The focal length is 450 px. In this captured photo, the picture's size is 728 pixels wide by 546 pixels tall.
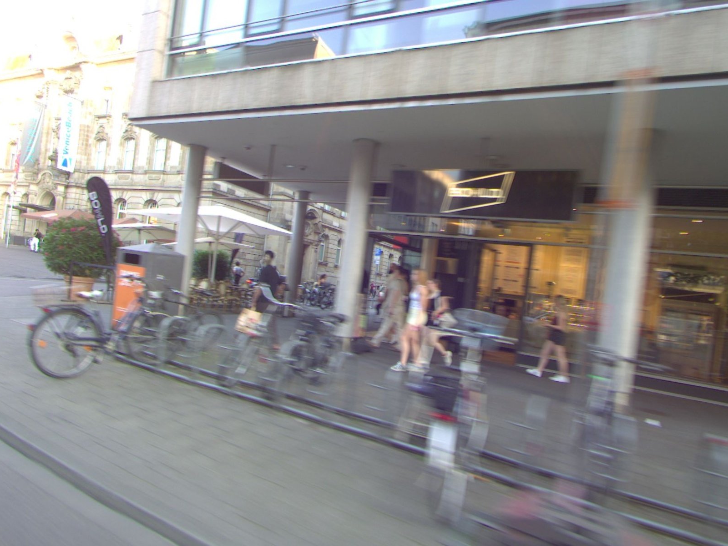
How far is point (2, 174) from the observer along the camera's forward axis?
4649cm

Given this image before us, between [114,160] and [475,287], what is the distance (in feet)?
125

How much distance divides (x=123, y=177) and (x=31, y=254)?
386 inches

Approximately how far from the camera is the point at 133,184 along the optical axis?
36851 mm

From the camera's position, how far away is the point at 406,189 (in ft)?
25.3

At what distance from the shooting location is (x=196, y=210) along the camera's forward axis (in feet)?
33.5

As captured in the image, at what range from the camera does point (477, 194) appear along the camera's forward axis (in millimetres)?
7098

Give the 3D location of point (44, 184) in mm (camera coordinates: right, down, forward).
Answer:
(-29170, -7770, 41013)

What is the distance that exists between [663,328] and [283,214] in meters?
30.5

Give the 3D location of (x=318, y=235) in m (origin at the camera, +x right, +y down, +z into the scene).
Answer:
(-4.23, -3.31, 41.73)

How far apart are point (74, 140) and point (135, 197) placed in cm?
904

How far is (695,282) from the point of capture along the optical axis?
11.9m

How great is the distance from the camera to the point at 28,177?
43913 mm

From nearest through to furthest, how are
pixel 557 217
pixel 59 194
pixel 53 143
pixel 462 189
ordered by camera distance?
pixel 557 217 → pixel 462 189 → pixel 59 194 → pixel 53 143

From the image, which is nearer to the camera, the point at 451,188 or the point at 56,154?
the point at 451,188

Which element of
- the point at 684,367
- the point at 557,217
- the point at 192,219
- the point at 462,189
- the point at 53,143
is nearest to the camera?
the point at 557,217

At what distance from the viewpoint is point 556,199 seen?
21.7 feet

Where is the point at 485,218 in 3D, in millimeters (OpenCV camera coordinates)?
(1895, -806, 7012)

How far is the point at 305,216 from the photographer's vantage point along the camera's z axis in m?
14.0

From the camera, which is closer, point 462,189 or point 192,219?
point 462,189

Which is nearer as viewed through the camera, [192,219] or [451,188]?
[451,188]

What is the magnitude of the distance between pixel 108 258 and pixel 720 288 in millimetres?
15961

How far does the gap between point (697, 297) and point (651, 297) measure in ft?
3.31
